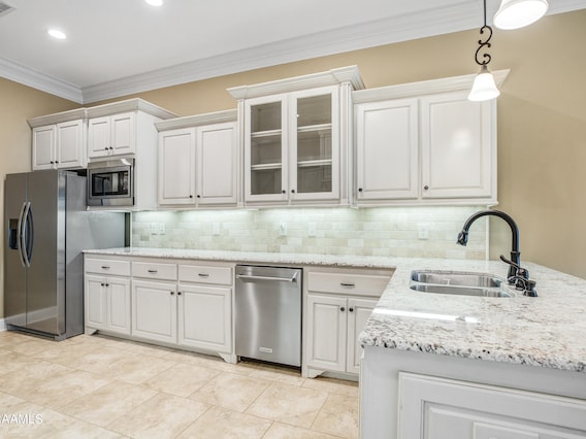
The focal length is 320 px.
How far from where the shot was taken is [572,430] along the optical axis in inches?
29.8

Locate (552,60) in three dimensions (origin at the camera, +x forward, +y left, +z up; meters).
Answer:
(2.60, -2.02, 1.25)

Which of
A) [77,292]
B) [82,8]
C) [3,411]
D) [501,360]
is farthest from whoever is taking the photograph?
[77,292]

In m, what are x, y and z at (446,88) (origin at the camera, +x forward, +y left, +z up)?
(2.53, -1.18, 1.01)

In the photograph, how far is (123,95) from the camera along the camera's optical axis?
13.4 feet

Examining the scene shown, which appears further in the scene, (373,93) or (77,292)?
(77,292)

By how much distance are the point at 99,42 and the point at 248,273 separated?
2.76 metres

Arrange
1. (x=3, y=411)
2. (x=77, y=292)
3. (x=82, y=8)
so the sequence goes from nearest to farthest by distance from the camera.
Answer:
1. (x=3, y=411)
2. (x=82, y=8)
3. (x=77, y=292)

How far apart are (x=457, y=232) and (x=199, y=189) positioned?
244cm

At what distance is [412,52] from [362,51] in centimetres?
44

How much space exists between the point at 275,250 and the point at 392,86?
1.84 meters

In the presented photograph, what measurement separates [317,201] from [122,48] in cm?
261

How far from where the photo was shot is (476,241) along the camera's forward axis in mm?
2721

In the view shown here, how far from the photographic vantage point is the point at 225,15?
278 cm

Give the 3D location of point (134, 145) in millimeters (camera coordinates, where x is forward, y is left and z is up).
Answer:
(3347, 1674, 778)

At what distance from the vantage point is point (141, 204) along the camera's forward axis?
3.37 metres

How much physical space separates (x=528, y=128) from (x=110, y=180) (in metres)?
3.95

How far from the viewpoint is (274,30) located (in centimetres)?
303

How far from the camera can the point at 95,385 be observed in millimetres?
2346

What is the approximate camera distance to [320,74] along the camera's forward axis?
8.93ft

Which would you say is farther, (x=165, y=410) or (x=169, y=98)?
(x=169, y=98)

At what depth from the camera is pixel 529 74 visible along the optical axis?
264cm

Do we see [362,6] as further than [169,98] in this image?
No
